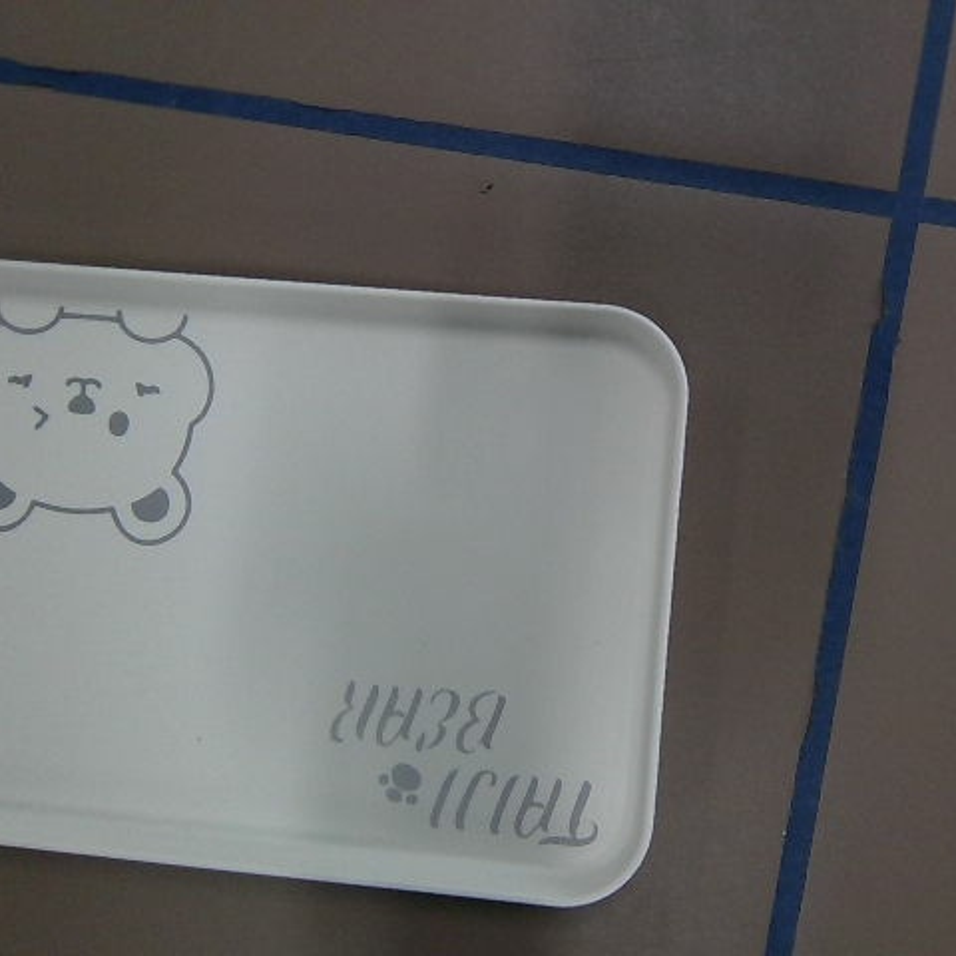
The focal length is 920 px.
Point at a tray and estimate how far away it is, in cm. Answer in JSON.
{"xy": [299, 566], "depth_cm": 35.7}
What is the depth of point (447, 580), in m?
0.354
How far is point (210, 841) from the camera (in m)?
0.354
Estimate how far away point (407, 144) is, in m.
0.358
